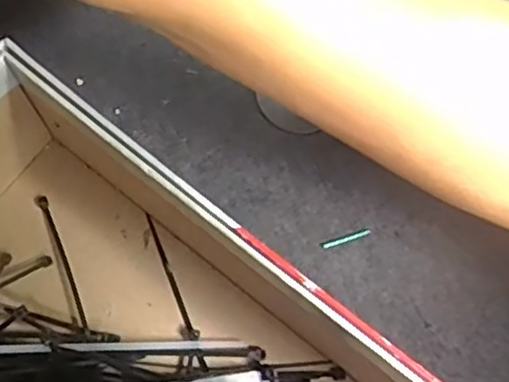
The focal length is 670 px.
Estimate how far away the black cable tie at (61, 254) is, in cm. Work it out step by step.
Edge pixels: (39, 195), (84, 331)
Real span ≈ 6.7 cm
Span in pixels = √((84 - 39)² + (331 - 195)²) = 143 px
Distance from the camera = focal length · real span / span in pixels = 670 · 6.7 / 143 = 31.4 cm
